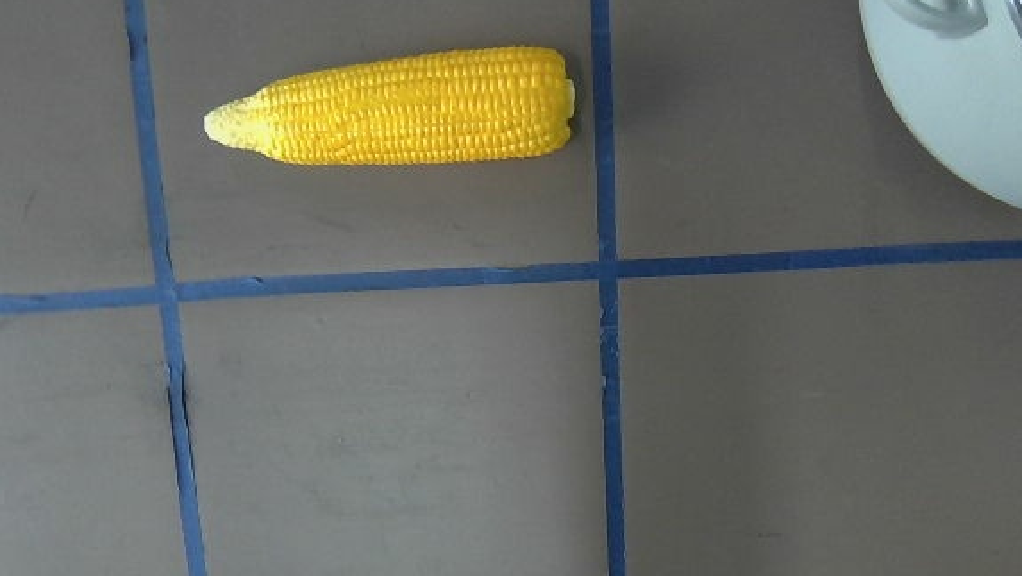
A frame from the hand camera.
The corn @ [499, 102] stays put; if you carried the pot @ [974, 42] there, would you move it right or left across the image?
Answer:
left
Would you say the corn @ [499, 102] is narrower than 3 centimetres? Yes or no?
Answer:
no
